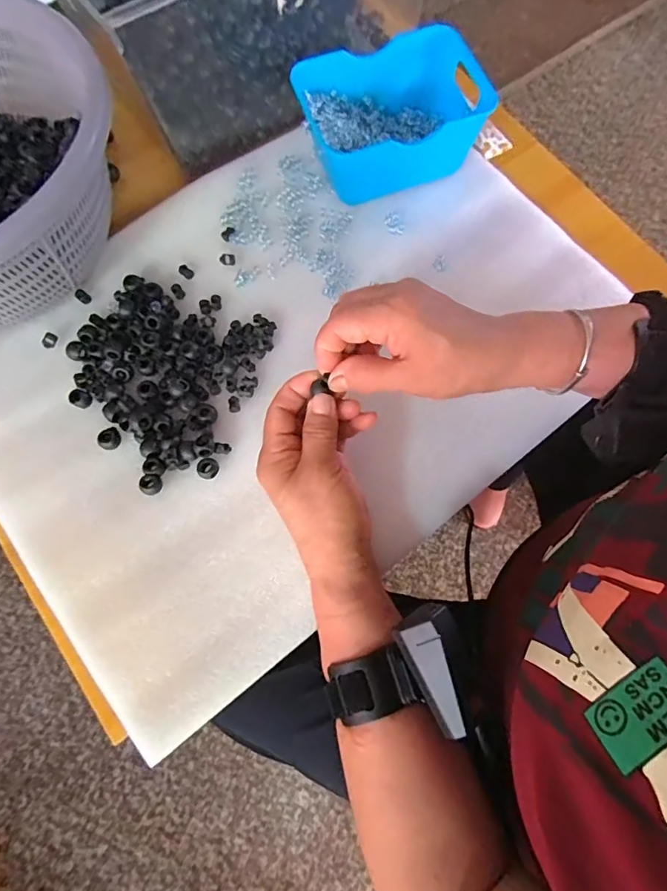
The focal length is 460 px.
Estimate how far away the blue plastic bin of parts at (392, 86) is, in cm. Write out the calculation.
Endpoints: (312, 137), (492, 83)
True span ~ 16.5 cm
Apparent span = sqrt((492 - 312)**2 + (137 - 83)**2) = 188 px
Distance = focal length * true span / apparent span = 460 * 16.5 / 188 = 40.4 cm
